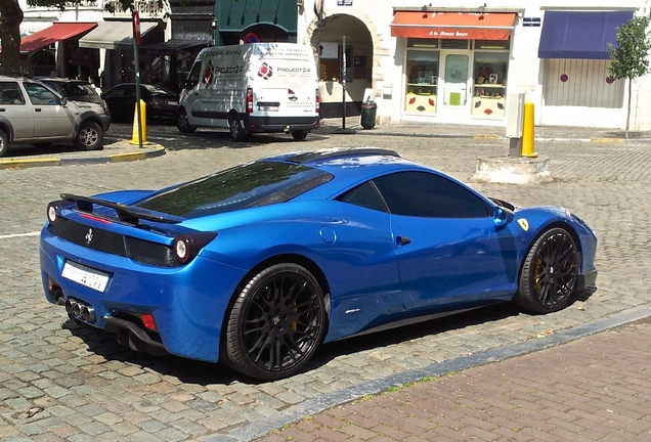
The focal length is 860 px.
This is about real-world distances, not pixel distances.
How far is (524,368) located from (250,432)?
204 centimetres

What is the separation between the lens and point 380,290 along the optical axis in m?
5.74

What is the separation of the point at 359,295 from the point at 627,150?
17.1 m

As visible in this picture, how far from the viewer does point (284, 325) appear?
207 inches

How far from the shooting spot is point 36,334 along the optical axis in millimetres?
6125

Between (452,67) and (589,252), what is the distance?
23.0 meters

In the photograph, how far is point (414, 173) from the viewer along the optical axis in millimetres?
6254

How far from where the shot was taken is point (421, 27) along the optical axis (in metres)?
28.6

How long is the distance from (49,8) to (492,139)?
2425cm

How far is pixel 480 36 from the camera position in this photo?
27797 mm

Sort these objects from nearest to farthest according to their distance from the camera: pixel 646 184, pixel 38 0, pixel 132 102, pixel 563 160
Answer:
pixel 646 184
pixel 563 160
pixel 38 0
pixel 132 102

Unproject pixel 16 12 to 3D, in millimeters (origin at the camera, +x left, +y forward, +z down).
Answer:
(7209, 20000, -4866)

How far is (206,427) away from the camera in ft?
15.0

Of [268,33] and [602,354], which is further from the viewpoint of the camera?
[268,33]

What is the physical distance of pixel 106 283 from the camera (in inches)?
203

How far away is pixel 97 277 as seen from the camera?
5227mm

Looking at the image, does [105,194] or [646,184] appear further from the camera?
[646,184]

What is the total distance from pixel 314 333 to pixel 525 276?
2.12 m

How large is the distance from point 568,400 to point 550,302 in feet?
6.68

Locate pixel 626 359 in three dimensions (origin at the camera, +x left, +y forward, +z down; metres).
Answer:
(-2.06, 5.84, 0.95)

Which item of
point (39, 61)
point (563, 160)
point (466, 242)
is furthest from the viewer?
point (39, 61)

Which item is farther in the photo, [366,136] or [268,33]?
[268,33]

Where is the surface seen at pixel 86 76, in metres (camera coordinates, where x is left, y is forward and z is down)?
(11.09, 39.72, -6.72)
